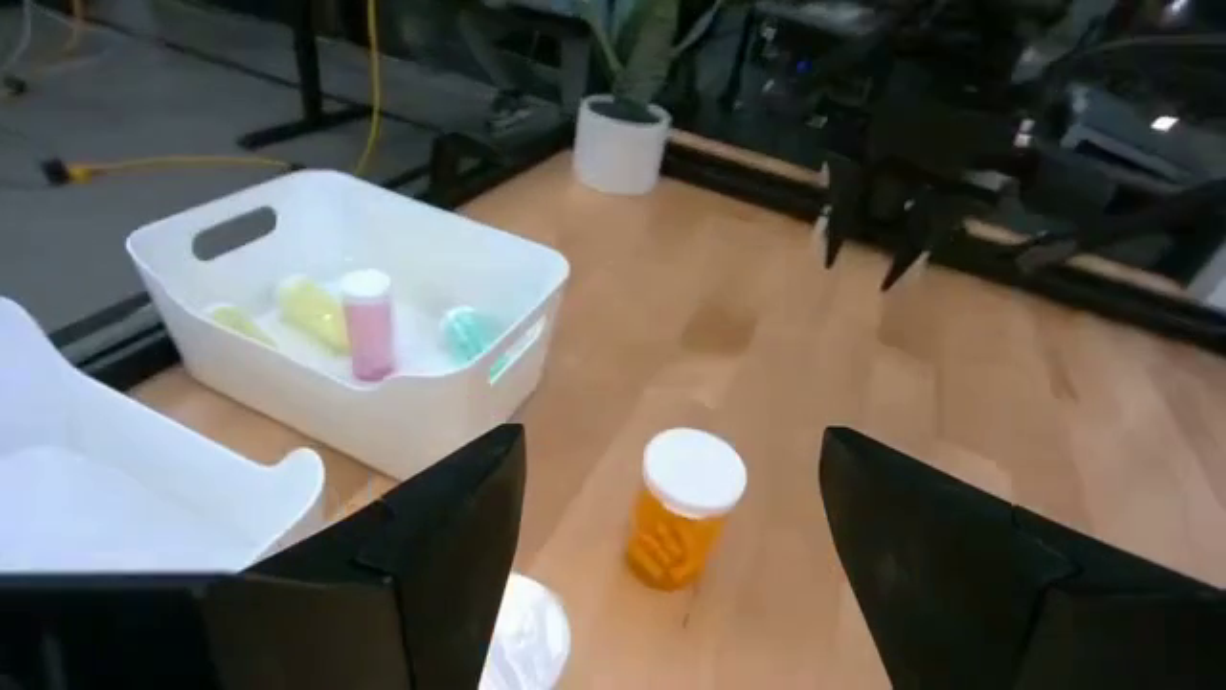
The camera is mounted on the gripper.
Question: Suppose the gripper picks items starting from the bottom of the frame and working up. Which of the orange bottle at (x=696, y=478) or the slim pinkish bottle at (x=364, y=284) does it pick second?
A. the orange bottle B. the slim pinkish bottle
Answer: B.

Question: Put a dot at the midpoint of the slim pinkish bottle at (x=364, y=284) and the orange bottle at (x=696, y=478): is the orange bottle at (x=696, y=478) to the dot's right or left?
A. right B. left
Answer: A.

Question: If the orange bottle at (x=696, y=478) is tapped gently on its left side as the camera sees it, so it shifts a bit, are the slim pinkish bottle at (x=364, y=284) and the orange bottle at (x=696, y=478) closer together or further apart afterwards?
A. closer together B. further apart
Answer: B.

